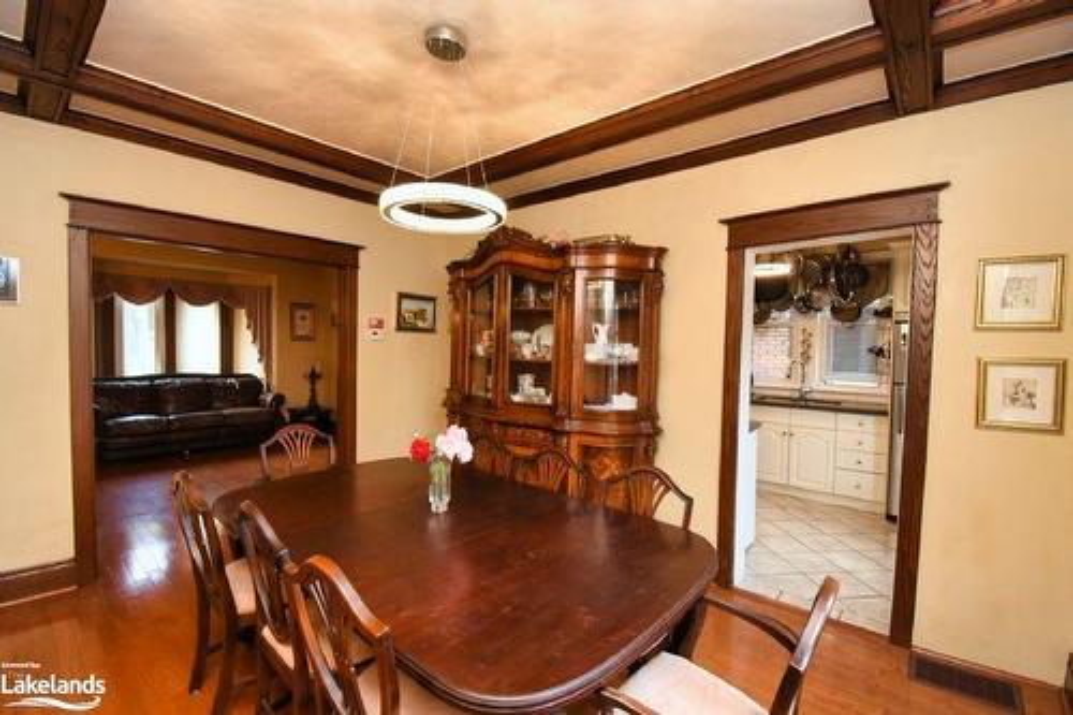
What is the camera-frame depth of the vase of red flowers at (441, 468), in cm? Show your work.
Edges: (417, 435), (445, 512)
True size parallel to the image plane ≈ 31.4 cm
Apparent size = √((445 − 417)² + (512 − 435)²) = 82 px
Focal length ≈ 500 px
Depth = focal length × true size ÷ apparent size = 500 × 31.4 ÷ 82 = 191.5 cm
